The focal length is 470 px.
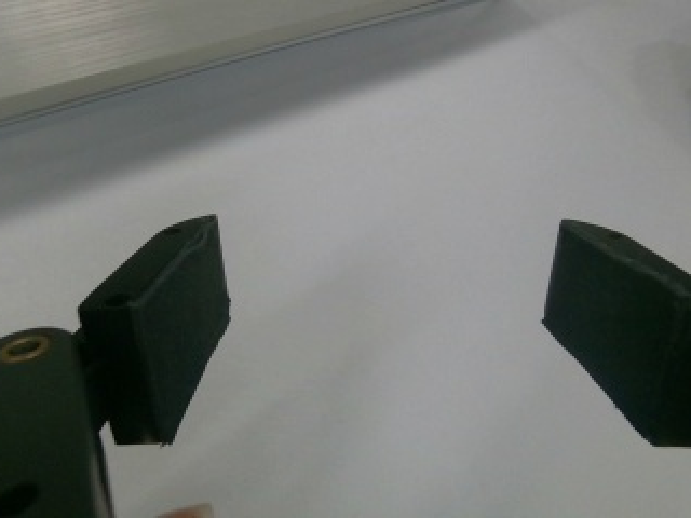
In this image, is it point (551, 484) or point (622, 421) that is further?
point (622, 421)

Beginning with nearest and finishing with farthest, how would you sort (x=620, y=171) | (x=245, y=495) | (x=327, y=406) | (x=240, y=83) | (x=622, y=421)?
1. (x=245, y=495)
2. (x=327, y=406)
3. (x=622, y=421)
4. (x=240, y=83)
5. (x=620, y=171)

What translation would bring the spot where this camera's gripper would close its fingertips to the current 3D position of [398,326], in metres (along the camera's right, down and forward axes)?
(0.014, 0.032, 0.083)

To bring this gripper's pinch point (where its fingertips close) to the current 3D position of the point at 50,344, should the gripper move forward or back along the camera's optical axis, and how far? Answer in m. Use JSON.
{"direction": "back", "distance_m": 0.037}

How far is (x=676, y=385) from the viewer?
7.5 centimetres

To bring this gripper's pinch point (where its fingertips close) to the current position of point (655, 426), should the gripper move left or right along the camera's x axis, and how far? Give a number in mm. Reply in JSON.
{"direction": "right", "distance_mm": 46}

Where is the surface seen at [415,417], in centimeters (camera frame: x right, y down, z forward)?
(2.6, 5.9, 17.3)

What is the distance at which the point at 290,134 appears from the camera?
0.23 m

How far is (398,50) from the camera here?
0.956 ft

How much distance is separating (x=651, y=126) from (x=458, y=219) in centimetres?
18.3

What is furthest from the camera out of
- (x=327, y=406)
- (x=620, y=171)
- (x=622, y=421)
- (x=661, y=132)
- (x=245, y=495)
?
(x=661, y=132)

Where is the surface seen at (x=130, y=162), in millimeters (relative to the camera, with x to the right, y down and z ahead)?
(-93, -42, 205)

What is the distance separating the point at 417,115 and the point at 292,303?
0.456 ft

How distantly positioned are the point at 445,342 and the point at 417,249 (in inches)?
1.79

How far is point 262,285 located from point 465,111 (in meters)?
0.17

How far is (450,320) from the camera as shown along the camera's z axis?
198 millimetres

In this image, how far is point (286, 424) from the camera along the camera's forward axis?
16.2 cm

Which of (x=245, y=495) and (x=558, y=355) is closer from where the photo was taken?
(x=245, y=495)

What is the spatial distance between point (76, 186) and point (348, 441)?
14.8 cm

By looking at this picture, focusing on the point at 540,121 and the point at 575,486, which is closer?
the point at 575,486

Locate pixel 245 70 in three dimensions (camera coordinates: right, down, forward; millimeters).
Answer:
(-54, -101, 251)

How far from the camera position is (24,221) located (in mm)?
180

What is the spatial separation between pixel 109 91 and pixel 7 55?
4.3cm

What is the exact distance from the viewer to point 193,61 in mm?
239

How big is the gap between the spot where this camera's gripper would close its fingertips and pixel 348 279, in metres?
0.09

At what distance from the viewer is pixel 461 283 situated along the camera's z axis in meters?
0.21

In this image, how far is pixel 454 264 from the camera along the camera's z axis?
21.4cm
